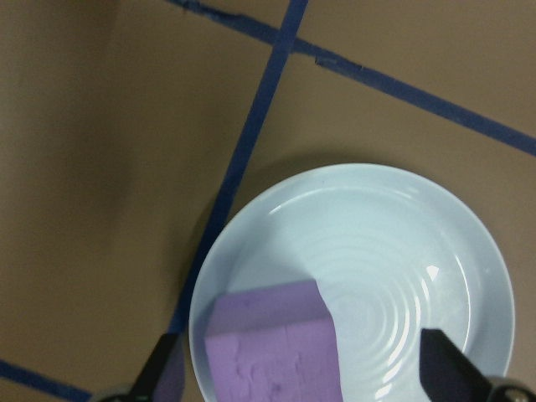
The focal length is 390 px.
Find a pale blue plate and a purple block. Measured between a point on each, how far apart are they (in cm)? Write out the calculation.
Pale blue plate: at (436, 218), depth ≈ 23.7 cm
Purple block: at (272, 342), depth ≈ 18.3 cm
Difference in the image plane ≈ 11.5 cm
Depth difference = 23.7 - 18.3 = 5.4 cm
Total distance = √(difference in the image plane² + depth difference²) = √(11.5² + 5.4²) = 12.7 cm
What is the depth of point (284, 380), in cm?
18.4
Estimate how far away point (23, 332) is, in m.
0.239
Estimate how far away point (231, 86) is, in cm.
23.2
